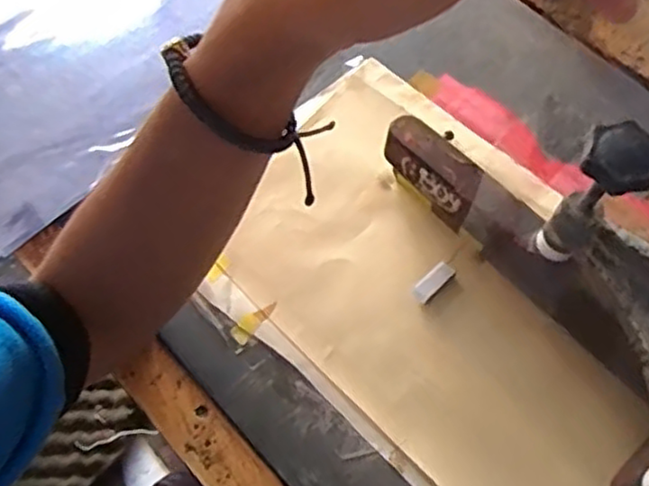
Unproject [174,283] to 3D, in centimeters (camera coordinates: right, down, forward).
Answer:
(-7.8, 2.1, 35.6)

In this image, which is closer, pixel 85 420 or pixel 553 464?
pixel 553 464

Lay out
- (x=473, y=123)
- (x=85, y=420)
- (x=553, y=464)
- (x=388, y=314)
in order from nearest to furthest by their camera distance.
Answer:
(x=553, y=464) → (x=388, y=314) → (x=473, y=123) → (x=85, y=420)

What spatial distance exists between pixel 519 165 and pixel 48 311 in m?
0.32

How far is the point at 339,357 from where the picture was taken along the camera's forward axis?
0.43 m

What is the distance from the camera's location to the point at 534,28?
545 mm

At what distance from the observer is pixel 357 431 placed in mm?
413

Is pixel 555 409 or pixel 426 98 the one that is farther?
pixel 426 98

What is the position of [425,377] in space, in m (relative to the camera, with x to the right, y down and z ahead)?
(0.062, 0.083, 0.425)

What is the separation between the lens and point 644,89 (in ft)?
1.74

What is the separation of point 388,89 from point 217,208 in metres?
0.25

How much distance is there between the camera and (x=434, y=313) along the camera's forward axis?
1.442 ft

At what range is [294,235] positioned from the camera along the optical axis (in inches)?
18.36

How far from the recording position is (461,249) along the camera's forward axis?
461 mm

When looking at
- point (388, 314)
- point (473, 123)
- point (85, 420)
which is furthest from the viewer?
point (85, 420)

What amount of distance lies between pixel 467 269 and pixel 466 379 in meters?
0.07

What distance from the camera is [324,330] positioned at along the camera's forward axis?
17.38 inches

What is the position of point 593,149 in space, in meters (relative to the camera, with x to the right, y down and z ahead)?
(0.120, -0.041, 0.307)

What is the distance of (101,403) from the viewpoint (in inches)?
49.70

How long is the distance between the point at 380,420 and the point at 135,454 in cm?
95.6

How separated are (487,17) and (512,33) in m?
0.02

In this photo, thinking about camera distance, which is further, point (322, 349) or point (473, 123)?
point (473, 123)

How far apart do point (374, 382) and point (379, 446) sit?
0.128ft
